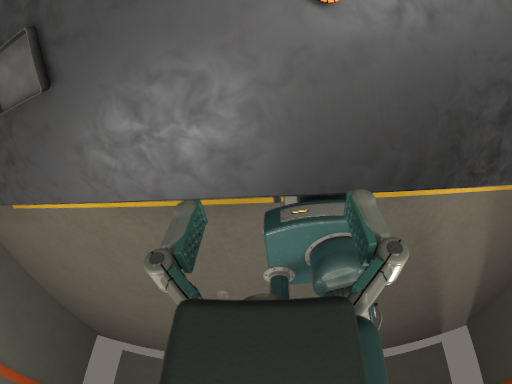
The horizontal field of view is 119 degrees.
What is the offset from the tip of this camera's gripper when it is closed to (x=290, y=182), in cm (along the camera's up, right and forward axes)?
(2.5, 5.5, 33.5)

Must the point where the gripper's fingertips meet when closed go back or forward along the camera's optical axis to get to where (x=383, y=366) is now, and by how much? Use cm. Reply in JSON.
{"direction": "back", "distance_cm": 7.8}

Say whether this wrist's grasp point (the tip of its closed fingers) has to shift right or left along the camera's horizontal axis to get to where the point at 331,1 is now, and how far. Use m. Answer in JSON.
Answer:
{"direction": "right", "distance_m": 0.091}

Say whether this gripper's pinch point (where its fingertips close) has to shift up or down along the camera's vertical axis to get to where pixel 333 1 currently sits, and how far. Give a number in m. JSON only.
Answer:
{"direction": "up", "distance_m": 0.258}

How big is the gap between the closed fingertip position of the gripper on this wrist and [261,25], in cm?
29.3

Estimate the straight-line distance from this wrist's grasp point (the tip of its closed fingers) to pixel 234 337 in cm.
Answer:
8.9

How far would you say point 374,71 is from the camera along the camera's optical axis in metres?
0.316

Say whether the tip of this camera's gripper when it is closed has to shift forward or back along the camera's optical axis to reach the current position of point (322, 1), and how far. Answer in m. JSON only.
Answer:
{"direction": "forward", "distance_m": 0.128}

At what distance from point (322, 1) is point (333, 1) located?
1.5cm

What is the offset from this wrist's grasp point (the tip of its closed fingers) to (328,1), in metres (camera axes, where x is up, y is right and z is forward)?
(0.258, 0.087, 0.126)

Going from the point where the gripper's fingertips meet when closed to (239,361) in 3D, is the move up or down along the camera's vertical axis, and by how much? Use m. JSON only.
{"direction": "down", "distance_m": 0.018}

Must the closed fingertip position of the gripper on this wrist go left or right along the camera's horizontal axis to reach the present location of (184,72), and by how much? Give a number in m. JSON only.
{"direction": "left", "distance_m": 0.118}

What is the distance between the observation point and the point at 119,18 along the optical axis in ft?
0.891

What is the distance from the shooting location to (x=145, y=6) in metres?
0.264

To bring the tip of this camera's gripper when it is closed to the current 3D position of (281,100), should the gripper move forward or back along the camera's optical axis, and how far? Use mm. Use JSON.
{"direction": "forward", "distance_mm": 239}

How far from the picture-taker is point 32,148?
1.371 ft

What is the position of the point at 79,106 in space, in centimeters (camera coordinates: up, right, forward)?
(16.2, -33.5, 36.2)

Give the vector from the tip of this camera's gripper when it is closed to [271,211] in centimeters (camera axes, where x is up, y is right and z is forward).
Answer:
(-4.2, 3.0, 49.2)
